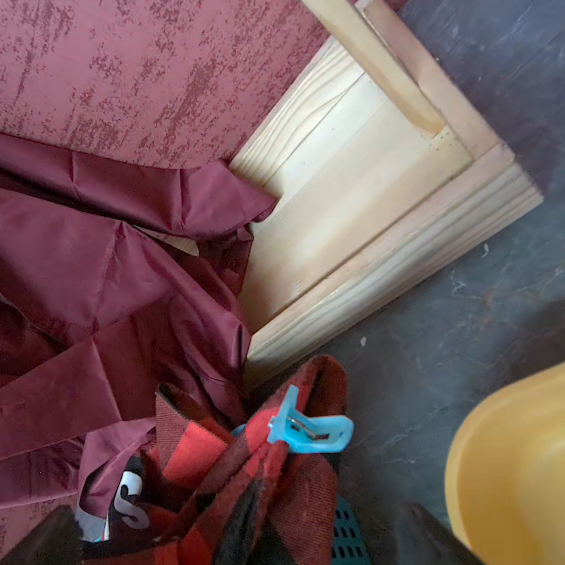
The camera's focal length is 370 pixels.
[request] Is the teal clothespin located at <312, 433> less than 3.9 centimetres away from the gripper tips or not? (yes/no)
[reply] no
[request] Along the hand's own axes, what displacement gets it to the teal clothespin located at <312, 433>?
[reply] 3.5 centimetres right; 3.3 centimetres down; 6.7 centimetres forward
